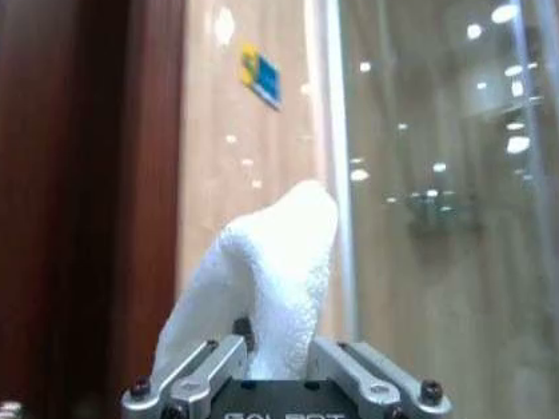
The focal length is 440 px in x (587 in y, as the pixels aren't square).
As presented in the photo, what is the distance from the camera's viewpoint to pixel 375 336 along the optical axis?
32.80 inches

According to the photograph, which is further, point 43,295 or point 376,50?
point 376,50

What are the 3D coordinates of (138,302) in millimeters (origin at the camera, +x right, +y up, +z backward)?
(-145, -71, -437)

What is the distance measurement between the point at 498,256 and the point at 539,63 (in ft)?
0.879

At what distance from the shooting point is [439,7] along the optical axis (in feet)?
2.959

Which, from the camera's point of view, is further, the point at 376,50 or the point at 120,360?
the point at 376,50

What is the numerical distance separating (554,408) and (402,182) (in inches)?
14.34

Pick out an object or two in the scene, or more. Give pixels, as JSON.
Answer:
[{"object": "towel", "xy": [259, 278]}]

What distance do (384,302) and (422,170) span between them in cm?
20.4

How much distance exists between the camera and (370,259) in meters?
0.864

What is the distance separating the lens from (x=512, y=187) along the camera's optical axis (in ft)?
2.526

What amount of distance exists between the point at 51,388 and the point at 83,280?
3.41 inches

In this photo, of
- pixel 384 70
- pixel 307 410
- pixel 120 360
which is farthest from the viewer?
pixel 384 70

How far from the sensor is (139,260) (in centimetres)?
44.7

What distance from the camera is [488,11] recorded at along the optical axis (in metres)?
0.848

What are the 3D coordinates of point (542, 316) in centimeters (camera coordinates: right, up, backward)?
(41.1, -12.6, -71.4)

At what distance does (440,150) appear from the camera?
845 millimetres

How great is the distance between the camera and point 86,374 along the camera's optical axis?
43.6 centimetres
